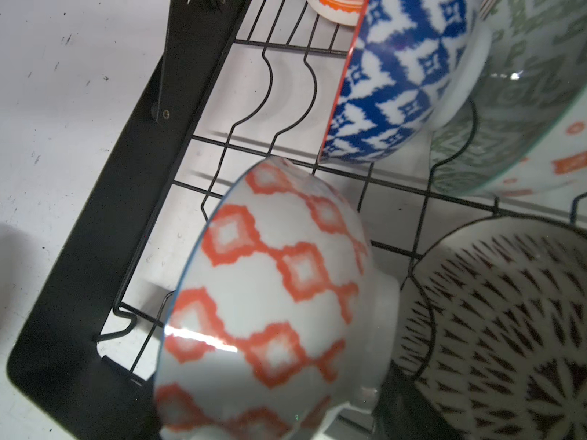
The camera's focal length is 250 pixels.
nearer to lens (the surface at (443, 43) / the surface at (204, 92)) ... surface at (443, 43)
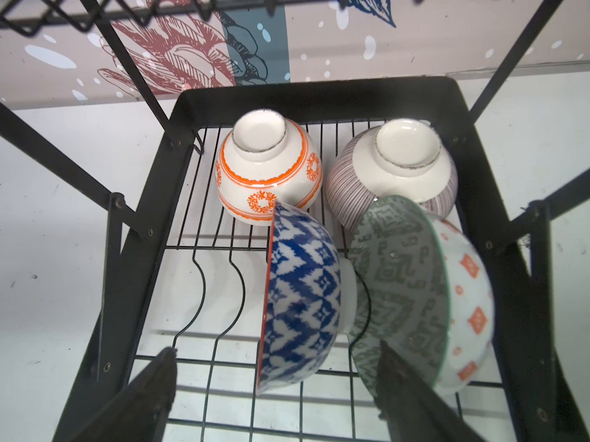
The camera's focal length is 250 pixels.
nearer to lens (the surface at (318, 291) / the surface at (570, 385)) ... surface at (318, 291)
